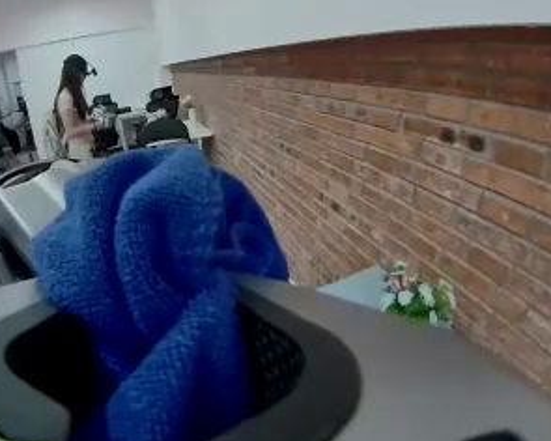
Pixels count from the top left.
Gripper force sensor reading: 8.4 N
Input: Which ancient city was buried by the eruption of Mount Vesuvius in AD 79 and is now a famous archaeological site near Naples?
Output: The city was Pompeii.
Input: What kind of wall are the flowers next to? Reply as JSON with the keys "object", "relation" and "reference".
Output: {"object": "flowers", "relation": "next to", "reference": "brick wall"}
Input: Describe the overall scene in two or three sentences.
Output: A bunched-up blue cloth fills much of the foreground, with grey and black gripper parts around it. A brick wall runs along the right side, with some flowers near its base. In the background, a person with long dark hair stands near a table with dark equipment on it, in a white-walled room.
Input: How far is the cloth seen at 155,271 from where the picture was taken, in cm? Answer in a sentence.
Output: It's about 8.1 centimeters away.
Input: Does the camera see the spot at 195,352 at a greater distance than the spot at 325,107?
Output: No.
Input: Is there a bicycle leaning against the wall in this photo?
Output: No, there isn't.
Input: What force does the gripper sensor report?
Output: 8.4 N
